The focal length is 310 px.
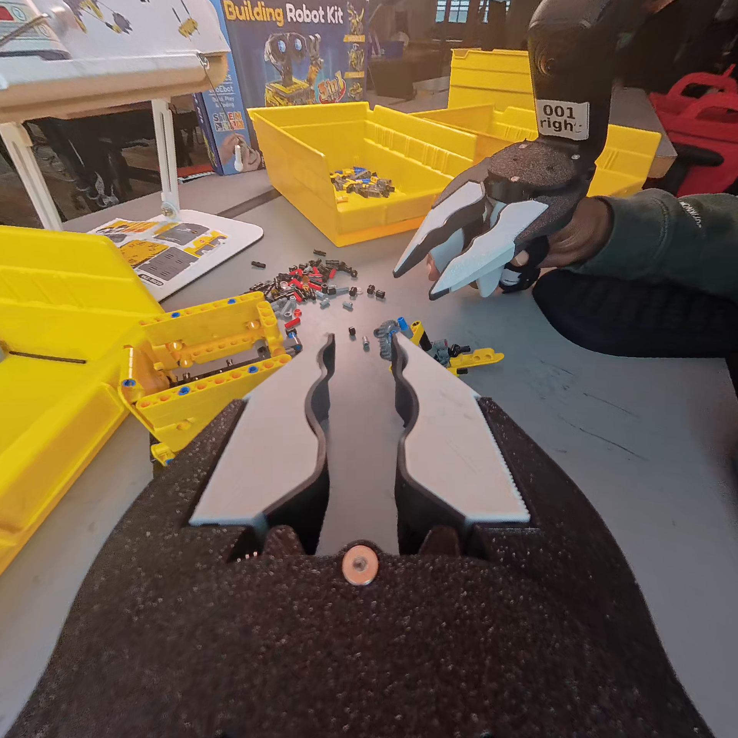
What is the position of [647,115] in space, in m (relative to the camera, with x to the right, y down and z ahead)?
(0.723, -0.659, 0.804)

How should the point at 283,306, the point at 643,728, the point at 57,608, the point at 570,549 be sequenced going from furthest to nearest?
1. the point at 283,306
2. the point at 57,608
3. the point at 570,549
4. the point at 643,728

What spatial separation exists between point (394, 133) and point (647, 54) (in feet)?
10.277

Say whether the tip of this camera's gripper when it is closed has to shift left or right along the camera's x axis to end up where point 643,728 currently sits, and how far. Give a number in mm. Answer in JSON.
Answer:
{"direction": "right", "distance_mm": 33}

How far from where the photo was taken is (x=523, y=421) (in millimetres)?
226

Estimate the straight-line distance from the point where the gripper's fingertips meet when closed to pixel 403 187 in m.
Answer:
0.476

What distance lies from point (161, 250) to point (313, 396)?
0.369m

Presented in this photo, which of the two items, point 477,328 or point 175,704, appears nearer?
point 175,704

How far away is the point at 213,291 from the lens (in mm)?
325

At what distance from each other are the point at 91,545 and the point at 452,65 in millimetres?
884

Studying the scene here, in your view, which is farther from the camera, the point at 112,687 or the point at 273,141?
the point at 273,141

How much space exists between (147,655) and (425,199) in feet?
1.452

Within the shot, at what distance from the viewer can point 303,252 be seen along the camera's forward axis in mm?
388

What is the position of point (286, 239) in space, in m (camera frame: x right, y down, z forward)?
(-0.109, -0.171, 0.410)

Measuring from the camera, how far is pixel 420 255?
0.240m

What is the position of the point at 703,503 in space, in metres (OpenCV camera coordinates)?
(0.203, 0.082, 0.188)

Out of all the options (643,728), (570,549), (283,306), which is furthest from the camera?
(283,306)

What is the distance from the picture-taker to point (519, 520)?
63 mm

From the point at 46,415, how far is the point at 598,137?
15.43 inches

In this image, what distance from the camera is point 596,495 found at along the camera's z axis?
0.190 meters

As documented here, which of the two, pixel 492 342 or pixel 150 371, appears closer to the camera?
pixel 150 371

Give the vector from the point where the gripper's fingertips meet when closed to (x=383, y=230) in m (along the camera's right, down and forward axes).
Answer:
(0.018, -0.167, 0.254)

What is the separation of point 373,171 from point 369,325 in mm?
435

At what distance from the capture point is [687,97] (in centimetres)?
104.8

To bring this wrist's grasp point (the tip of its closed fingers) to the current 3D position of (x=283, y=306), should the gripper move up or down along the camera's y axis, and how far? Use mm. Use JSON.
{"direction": "up", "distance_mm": 48}

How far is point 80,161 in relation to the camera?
1.507 metres

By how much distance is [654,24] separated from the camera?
2.176 meters
